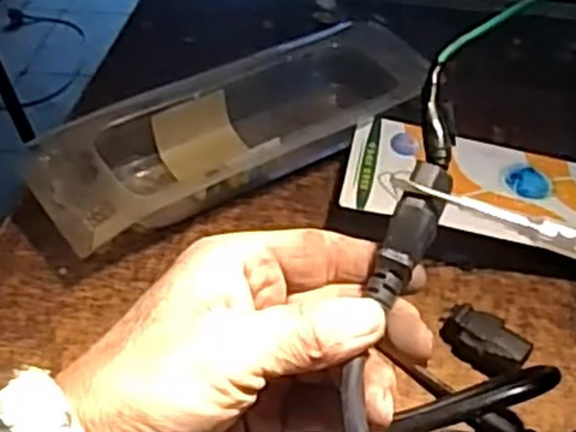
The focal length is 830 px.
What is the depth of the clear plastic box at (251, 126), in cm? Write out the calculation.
Edge pixels: (41, 205), (418, 54)
Actual size: about 24.7 cm
Apparent size = sqrt((418 - 41)^2 + (205 - 54)^2) = 406 px
Depth = focal length * actual size / apparent size = 830 * 24.7 / 406 = 50.5 cm
